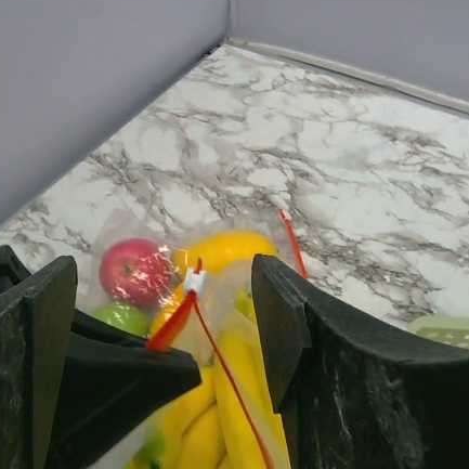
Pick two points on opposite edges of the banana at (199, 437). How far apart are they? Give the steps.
Real span ≈ 2.9 cm
Edge pixels: (183, 437), (222, 437)
Apparent span = 222 − 183 = 39 px
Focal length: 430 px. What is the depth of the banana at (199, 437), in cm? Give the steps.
Depth = focal length × real span ÷ apparent span = 430 × 2.9 ÷ 39 = 32.0 cm
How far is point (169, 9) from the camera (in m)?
0.71
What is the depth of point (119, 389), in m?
0.20
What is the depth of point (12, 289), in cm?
11.0
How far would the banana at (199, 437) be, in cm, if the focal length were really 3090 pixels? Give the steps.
Depth = focal length × real span ÷ apparent span = 3090 × 2.9 ÷ 39 = 229.8 cm
